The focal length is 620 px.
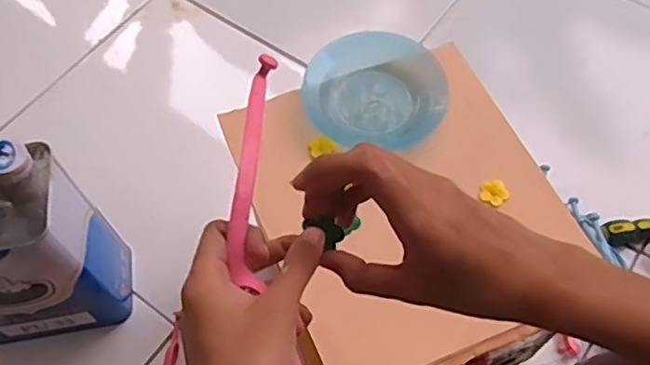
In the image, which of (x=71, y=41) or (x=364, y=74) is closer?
(x=364, y=74)

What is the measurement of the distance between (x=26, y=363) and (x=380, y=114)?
0.50 meters

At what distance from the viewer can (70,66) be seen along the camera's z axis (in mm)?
914

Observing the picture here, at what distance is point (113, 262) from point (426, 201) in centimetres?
50.8

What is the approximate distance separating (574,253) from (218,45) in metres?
0.72

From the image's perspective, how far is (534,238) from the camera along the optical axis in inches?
12.69

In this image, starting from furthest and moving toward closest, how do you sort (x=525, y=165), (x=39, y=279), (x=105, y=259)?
(x=105, y=259) > (x=39, y=279) > (x=525, y=165)

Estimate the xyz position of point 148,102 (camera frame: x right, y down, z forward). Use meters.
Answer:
(-0.256, -0.115, 0.898)

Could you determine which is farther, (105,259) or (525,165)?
(105,259)

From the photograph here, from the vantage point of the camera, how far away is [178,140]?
885 millimetres

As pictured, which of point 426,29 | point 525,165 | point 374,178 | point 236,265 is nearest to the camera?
point 374,178

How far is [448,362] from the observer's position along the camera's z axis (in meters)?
0.46

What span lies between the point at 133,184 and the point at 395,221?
2.103ft

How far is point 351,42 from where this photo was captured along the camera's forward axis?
573mm

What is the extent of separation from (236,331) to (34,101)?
72.9 centimetres

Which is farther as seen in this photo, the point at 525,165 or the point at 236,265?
the point at 525,165

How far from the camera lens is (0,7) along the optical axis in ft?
3.20

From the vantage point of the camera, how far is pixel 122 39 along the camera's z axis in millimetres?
929

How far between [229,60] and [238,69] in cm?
2.3

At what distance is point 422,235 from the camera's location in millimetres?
283

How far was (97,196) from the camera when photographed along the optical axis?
2.739 feet

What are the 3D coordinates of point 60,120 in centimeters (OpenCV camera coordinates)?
(-36.8, -8.6, 86.5)

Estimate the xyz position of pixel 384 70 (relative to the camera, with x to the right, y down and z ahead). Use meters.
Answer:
(0.055, -0.104, 0.576)
